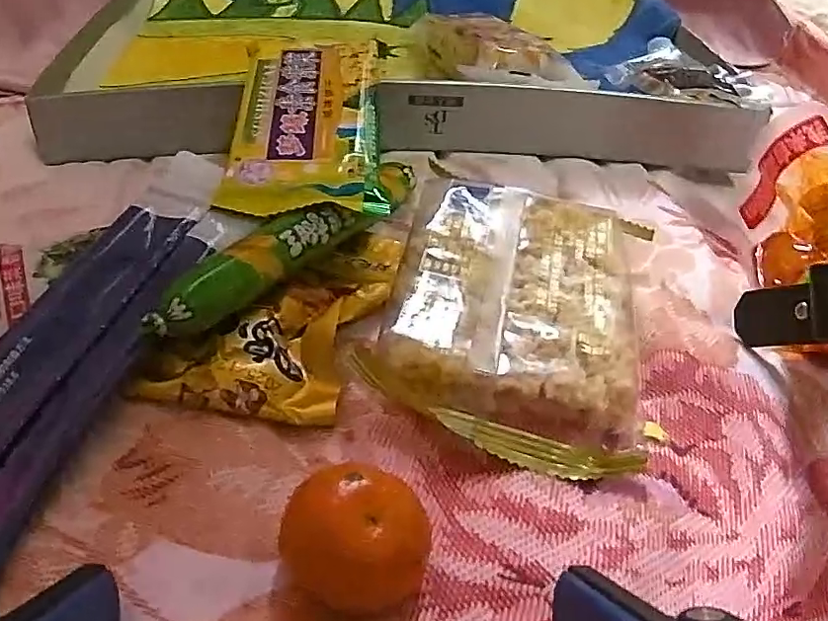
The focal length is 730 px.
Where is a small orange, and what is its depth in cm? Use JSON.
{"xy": [354, 538], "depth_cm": 15.1}
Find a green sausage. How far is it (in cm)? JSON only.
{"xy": [253, 274], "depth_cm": 20.9}
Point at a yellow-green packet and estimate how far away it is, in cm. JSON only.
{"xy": [302, 126], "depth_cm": 24.9}
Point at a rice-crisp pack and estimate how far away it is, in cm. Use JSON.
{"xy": [520, 314], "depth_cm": 20.5}
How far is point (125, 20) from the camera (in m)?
0.421
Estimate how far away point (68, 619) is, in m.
0.116
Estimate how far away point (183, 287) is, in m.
0.195
